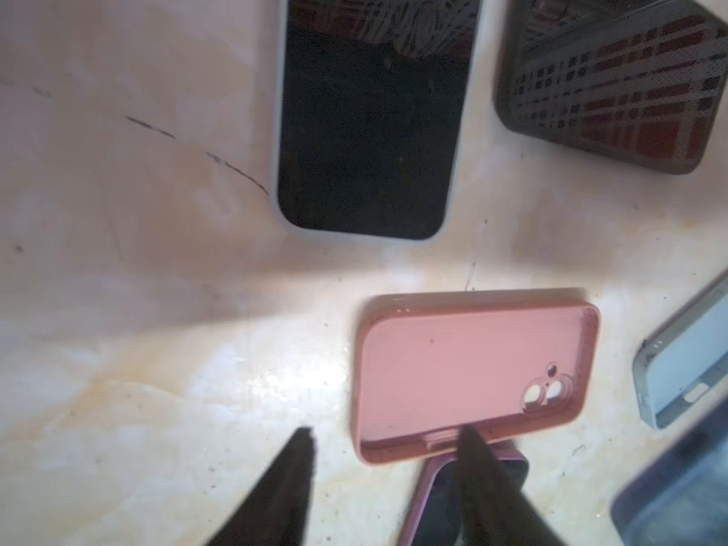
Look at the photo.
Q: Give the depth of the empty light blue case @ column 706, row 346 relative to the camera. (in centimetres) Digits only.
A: 23.0
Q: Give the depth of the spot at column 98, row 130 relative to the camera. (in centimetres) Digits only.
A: 10.2
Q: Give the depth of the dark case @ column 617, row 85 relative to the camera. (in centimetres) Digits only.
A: 14.1
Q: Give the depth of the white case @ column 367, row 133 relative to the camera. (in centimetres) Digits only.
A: 11.4
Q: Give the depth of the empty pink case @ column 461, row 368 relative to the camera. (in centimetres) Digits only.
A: 16.7
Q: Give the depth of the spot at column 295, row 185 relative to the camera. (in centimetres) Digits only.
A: 11.2
